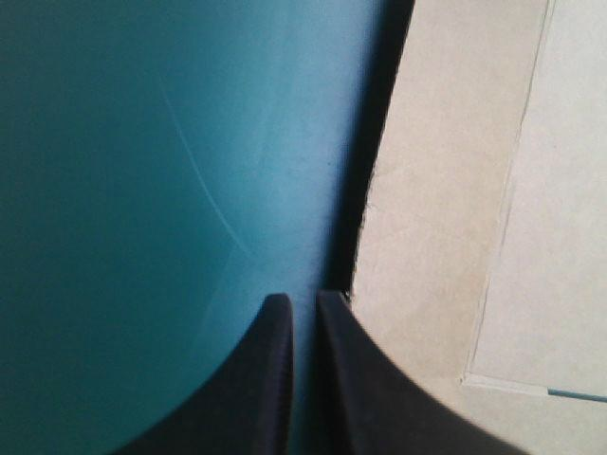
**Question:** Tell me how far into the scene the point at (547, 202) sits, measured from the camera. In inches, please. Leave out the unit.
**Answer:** 11.4

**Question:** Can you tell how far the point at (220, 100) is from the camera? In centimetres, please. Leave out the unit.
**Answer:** 25.5

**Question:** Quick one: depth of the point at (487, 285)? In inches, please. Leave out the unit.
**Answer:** 11.2

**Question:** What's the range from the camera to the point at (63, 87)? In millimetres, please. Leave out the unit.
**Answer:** 241

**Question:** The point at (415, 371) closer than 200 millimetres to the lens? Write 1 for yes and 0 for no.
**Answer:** 0

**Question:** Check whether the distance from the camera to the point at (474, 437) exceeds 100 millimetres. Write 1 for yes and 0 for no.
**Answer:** 0

